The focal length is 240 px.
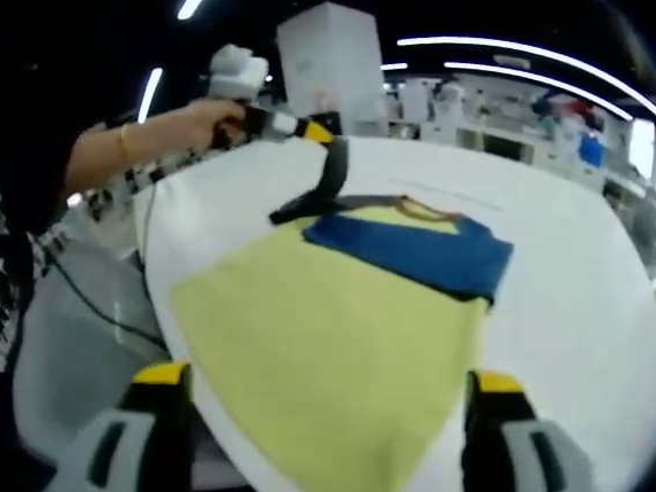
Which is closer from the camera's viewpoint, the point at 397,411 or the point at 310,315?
the point at 397,411

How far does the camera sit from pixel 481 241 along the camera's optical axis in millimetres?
314

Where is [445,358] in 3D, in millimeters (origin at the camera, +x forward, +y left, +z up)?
(181, -106, -99)

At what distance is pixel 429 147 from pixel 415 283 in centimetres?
87.0

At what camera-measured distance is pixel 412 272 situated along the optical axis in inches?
11.09

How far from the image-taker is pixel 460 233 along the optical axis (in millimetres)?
340

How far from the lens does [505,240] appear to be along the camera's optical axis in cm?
31.6

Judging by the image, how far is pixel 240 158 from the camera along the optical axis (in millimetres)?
1220

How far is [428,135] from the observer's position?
83.91 inches

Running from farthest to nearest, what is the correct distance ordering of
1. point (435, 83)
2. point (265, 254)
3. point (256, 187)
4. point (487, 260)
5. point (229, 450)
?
point (435, 83), point (256, 187), point (265, 254), point (487, 260), point (229, 450)

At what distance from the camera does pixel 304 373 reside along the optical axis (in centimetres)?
19.1

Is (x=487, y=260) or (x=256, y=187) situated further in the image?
(x=256, y=187)

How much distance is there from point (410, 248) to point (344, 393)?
218 mm

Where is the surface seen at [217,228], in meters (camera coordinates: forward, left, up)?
(0.476, 0.235, 0.038)

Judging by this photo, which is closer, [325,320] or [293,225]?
[325,320]

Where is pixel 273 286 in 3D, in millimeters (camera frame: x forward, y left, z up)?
(298, 69, -51)

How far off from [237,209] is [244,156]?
86.2cm

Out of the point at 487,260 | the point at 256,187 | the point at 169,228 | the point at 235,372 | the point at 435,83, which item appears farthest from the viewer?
the point at 435,83

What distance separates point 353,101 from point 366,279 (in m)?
2.974

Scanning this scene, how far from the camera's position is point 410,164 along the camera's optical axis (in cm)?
69.8

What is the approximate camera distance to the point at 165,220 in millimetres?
590

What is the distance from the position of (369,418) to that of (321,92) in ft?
10.421

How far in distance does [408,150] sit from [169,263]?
0.889 metres
